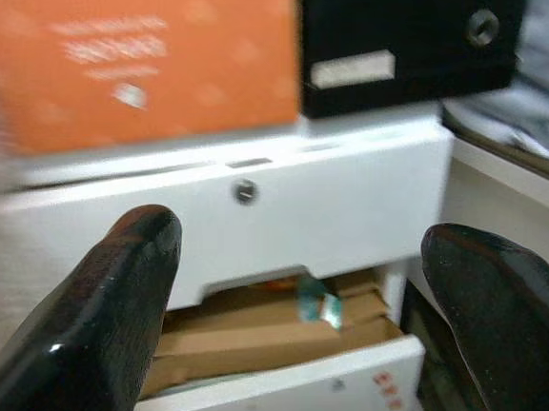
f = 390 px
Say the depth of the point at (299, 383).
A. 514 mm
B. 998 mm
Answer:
A
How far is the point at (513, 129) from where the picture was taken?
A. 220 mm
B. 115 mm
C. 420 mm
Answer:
C
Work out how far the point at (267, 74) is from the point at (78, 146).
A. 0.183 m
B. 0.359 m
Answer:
A
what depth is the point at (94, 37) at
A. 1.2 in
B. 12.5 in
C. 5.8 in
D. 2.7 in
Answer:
B
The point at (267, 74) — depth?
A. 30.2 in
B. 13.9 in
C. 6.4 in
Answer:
B
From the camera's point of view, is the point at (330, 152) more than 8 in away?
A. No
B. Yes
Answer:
B
